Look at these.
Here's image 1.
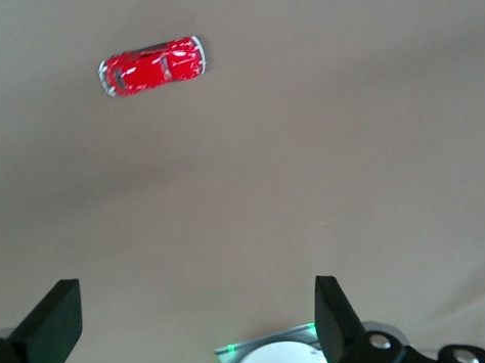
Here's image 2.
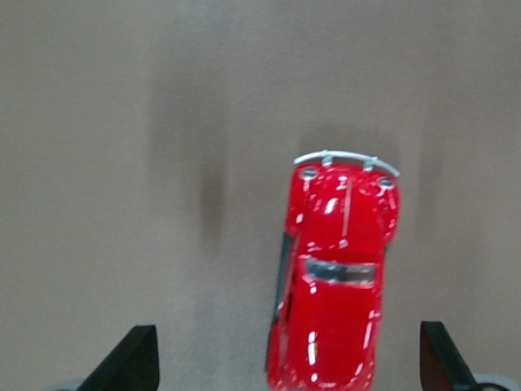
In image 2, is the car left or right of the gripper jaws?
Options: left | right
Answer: right
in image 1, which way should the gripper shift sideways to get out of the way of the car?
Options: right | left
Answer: right
